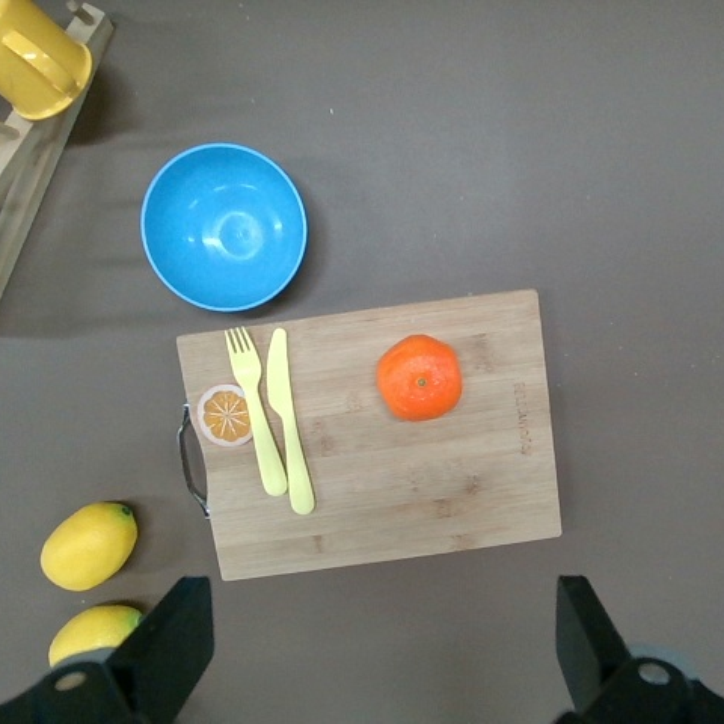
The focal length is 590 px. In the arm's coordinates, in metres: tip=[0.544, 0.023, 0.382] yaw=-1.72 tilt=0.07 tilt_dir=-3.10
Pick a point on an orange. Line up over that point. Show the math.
Orange: pixel (420, 373)
Going straight down, the gripper lands at: (404, 383)
Error right in the picture ≈ 0.013 m
Error up in the picture ≈ 0.008 m
Picture right, in the arm's axes = (cos(yaw), sin(yaw)) = (cos(-1.72), sin(-1.72)) = (-0.149, -0.989)
Picture up, in the arm's axes = (-sin(yaw), cos(yaw)) = (0.989, -0.149)
Move = error right · picture right + error up · picture up = 0.013 · (-0.149, -0.989) + 0.008 · (0.989, -0.149) = (0.006, -0.014) m
Target = tip + move = (0.544, 0.023) + (0.006, -0.014) = (0.550, 0.009) m
Length of the move = √(0.006² + (-0.014)²) = 0.015 m
Lined up before the move (within 0.02 m)? 0.015 < 0.02, so yes
